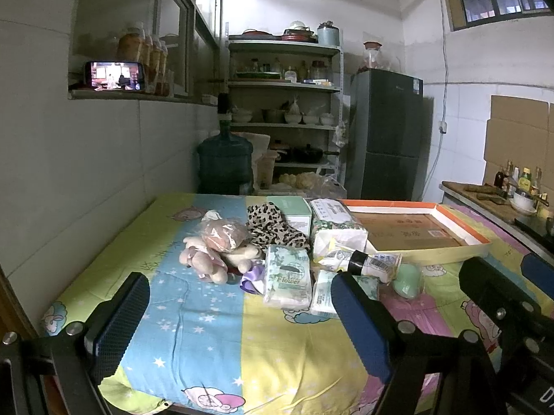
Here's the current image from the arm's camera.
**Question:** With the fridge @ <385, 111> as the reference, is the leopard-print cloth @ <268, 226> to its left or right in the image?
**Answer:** left

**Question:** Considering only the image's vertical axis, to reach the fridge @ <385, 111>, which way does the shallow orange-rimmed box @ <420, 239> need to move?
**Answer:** up

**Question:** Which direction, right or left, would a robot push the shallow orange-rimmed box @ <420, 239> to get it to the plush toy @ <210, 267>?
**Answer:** left

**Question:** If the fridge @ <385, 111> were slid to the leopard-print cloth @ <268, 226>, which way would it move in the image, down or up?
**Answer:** down

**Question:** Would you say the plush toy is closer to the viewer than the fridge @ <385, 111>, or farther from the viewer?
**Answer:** closer

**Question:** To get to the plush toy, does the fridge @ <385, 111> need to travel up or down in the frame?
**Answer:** down

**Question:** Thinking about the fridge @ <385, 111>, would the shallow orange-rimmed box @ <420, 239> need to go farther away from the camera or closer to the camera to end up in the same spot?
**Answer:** farther

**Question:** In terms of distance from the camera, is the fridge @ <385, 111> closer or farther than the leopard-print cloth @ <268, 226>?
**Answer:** farther

